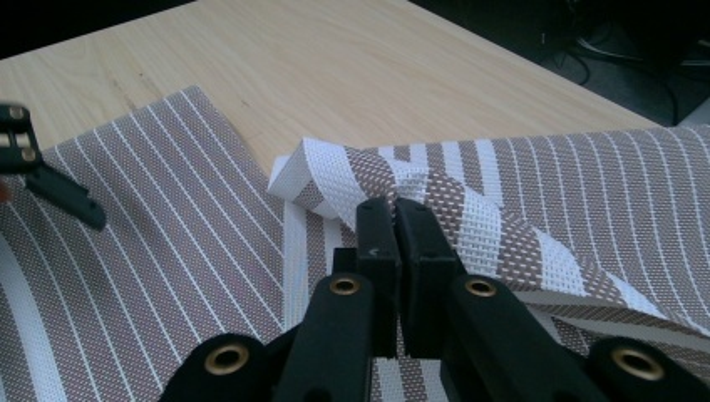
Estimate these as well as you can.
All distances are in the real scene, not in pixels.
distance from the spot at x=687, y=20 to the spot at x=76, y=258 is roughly 188.6 cm
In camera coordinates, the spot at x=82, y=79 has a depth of 34.6 cm.
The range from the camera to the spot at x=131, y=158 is 28.1 cm.
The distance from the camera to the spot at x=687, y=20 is 131.4 cm.
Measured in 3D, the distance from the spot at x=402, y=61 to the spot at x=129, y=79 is 26.5 cm.
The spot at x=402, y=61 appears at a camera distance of 36.5 cm.
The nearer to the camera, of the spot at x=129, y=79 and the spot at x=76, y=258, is the spot at x=76, y=258.
